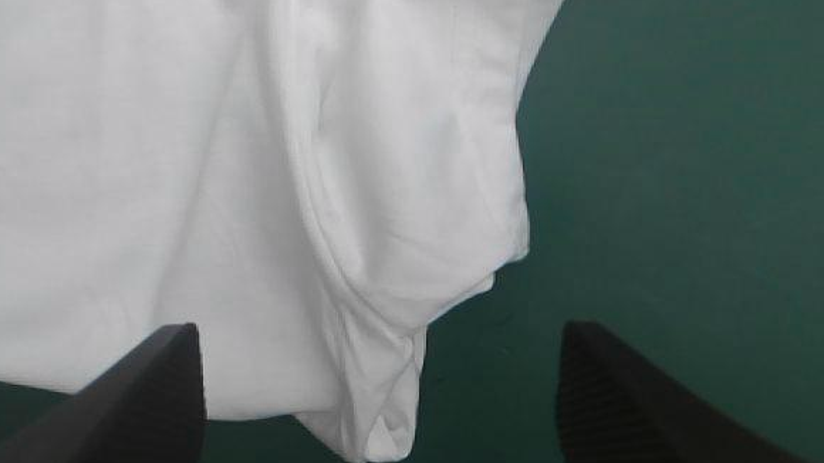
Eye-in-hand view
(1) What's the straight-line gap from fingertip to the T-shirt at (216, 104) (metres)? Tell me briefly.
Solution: About 0.146 m from the T-shirt at (216, 104).
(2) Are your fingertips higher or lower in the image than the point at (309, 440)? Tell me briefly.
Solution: The fingertips are higher in the image.
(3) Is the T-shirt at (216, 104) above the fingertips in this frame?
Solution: Yes.
